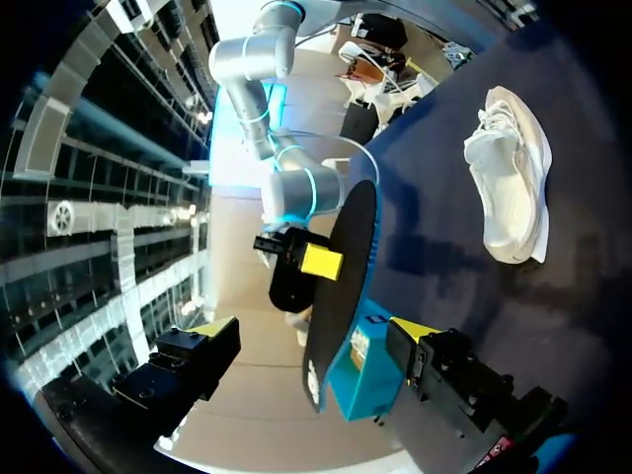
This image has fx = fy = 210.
Given the spot at (242, 350) and the spot at (420, 126), return the one closer to the camera.
The spot at (420, 126)
Taking depth into account, what's the distance between the spot at (196, 193) and the spot at (329, 295)? Roughly is fine.
7.3 m
Kindly provide the distance between the spot at (154, 186) and the spot at (182, 167). Roughly is fine.
1.2 m
